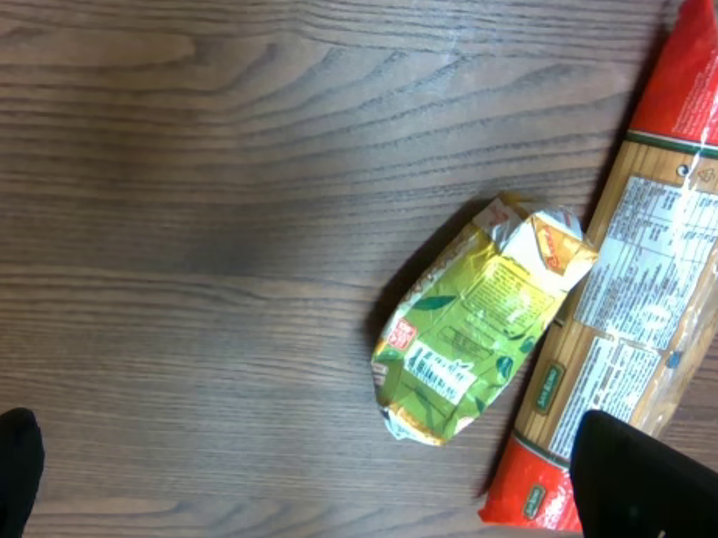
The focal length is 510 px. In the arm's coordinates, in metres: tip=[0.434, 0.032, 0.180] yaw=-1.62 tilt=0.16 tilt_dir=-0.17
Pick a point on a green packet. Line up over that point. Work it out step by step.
Green packet: at (474, 313)
Going straight down, the gripper lands at: (292, 219)
Gap right in the image ≈ 0.089 m
Gap up in the image ≈ -0.036 m
Image right, in the arm's axes = (cos(yaw), sin(yaw)) = (cos(-1.62), sin(-1.62)) = (-0.049, -0.999)
Image up, in the arm's axes = (-sin(yaw), cos(yaw)) = (0.999, -0.049)
Move = gap right × image right + gap up × image up = 0.089 × (-0.049, -0.999) + (-0.036) × (0.999, -0.049) = (-0.040, -0.087) m
New position = tip + move = (0.434, 0.032) + (-0.040, -0.087) = (0.394, -0.055) m
Distance to move = √((-0.040)² + (-0.087)²) = 0.096 m
Lined up before moving (within 0.02 m)? 0.096 ≥ 0.02, so no
